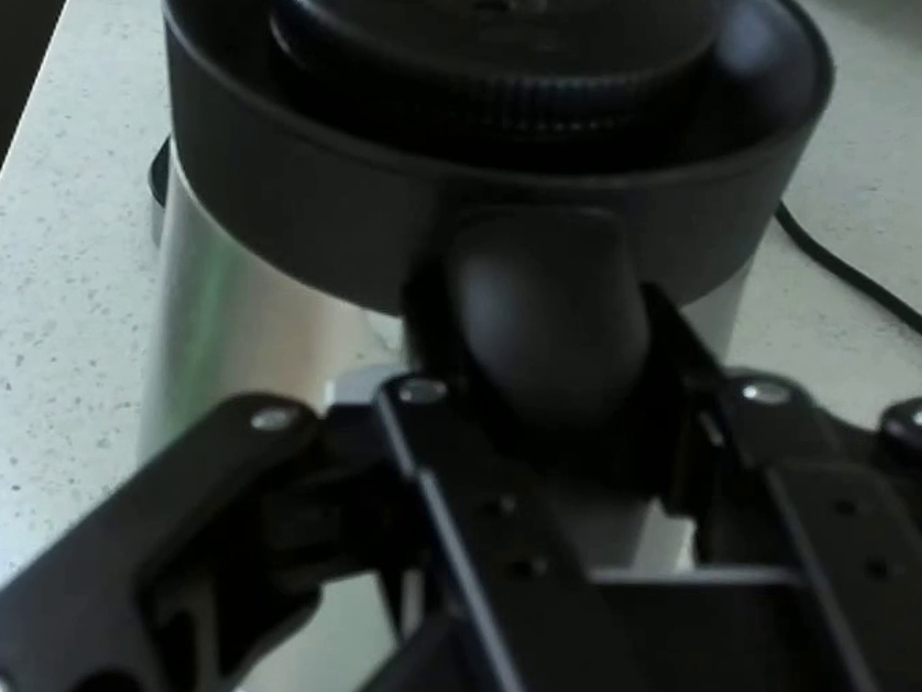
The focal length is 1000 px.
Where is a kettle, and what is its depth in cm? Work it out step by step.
Position in the image: (499, 84)
Edge pixels: (168, 162), (786, 182)
Apparent size = sqrt((786 - 168)^2 + (182 - 162)^2) = 618 px
True size: about 10.9 cm
Depth = focal length * true size / apparent size = 1000 * 10.9 / 618 = 17.6 cm
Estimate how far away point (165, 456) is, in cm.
11.2
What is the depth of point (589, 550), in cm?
14.0
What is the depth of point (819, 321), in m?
0.447
